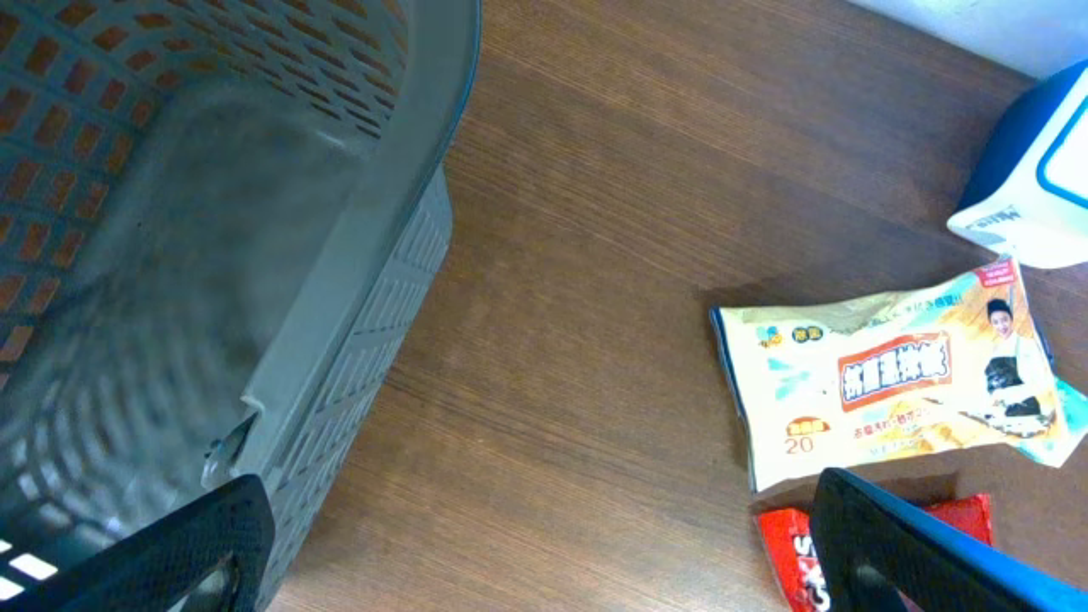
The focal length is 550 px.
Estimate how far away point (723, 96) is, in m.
0.43
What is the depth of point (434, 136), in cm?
14.2
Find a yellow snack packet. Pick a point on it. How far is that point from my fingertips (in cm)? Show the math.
Where the fingertips would meet: pixel (540, 503), depth ~ 9.5 cm
Yellow snack packet: pixel (896, 374), depth ~ 38.5 cm
Ahead = object depth - fingertip depth = 38.5 - 9.5 = 29.0 cm
Right of the fingertips ~ 24.7 cm
Down from the fingertips ~ 1.3 cm
Total distance = sqrt(ahead**2 + right**2 + down**2) = sqrt(29.0**2 + 24.7**2 + 1.3**2) = 38.1 cm
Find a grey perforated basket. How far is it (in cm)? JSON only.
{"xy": [228, 126], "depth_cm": 40.3}
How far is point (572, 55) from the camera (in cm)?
43.2
